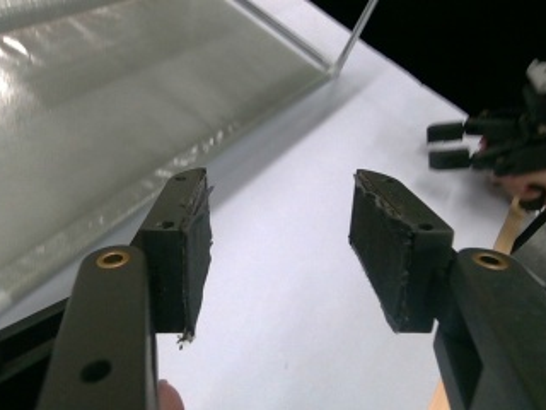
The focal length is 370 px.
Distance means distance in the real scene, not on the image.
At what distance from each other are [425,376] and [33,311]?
301 mm

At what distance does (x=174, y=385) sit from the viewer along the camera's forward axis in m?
0.242

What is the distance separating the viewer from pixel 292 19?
538 millimetres

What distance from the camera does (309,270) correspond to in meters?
0.325

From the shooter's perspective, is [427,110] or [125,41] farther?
[427,110]

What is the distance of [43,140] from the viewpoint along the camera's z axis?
0.303m

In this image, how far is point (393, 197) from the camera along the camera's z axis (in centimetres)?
9.4

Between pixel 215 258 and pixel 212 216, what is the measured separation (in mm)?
41

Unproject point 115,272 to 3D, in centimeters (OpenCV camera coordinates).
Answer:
(-2.9, 1.3, 6.8)

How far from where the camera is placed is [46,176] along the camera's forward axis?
0.288 metres

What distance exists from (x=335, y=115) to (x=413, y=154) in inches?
4.27

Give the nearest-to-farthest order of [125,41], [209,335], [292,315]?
[209,335]
[292,315]
[125,41]

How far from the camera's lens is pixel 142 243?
3.06 inches

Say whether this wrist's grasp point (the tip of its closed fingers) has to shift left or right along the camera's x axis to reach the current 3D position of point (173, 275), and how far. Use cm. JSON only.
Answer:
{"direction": "left", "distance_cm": 2.2}

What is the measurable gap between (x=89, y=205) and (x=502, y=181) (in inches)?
16.89

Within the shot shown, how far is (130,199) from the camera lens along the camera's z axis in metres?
0.302

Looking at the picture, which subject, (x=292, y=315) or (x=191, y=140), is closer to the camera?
(x=292, y=315)

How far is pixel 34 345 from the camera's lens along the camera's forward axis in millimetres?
66

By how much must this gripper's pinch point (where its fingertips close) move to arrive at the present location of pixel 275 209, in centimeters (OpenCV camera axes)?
(0.2, 0.9, 24.1)

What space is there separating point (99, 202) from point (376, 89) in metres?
0.390

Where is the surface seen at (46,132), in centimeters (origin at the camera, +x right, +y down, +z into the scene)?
(-19.5, -6.2, 30.9)

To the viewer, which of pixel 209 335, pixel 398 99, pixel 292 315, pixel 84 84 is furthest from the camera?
pixel 398 99

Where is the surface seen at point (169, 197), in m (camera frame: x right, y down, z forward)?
(-0.026, -0.002, 0.092)

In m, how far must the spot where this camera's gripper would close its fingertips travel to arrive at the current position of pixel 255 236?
0.221

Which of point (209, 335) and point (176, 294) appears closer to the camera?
point (176, 294)

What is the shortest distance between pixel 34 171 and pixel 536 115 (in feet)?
1.492

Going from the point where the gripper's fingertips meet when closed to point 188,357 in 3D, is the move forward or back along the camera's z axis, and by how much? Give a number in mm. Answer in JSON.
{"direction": "forward", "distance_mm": 147}
